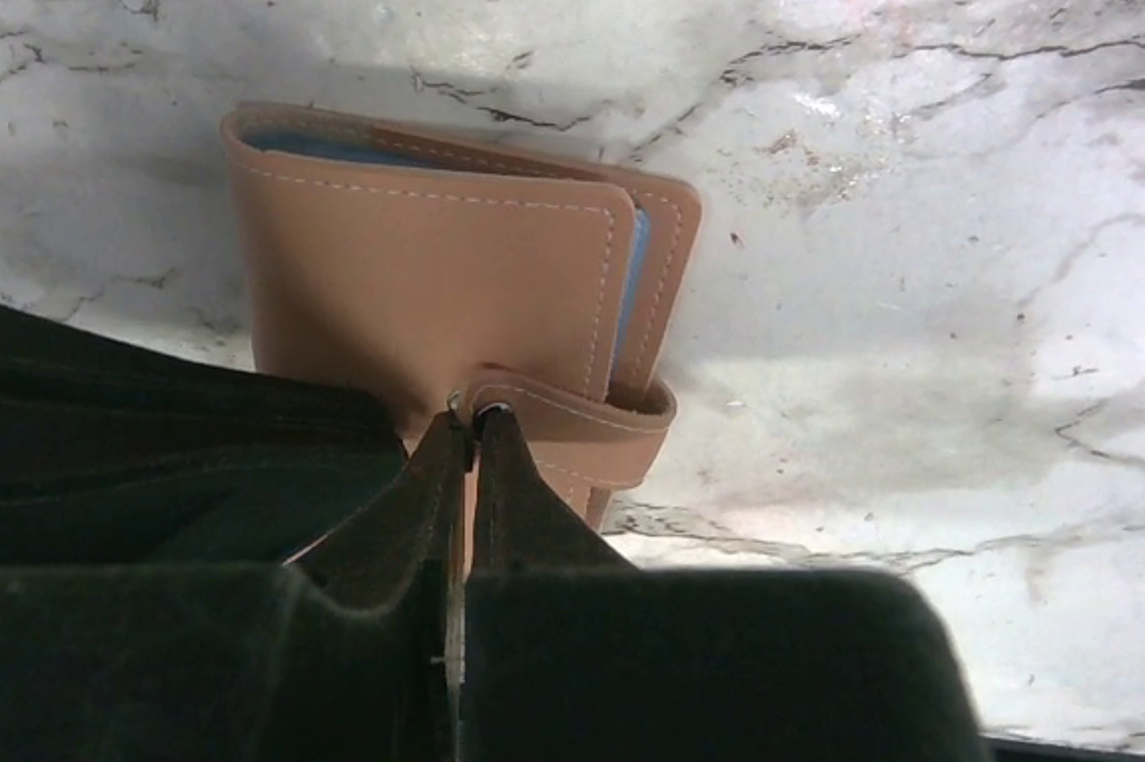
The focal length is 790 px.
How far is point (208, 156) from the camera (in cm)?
14.7
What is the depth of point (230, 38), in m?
0.132
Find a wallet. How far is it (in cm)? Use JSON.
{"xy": [437, 272], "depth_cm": 13.5}
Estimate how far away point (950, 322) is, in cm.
14.1
